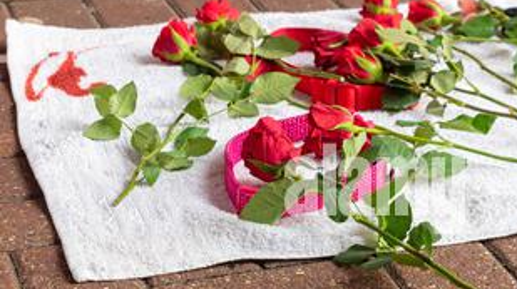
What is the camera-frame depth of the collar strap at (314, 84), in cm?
234.8
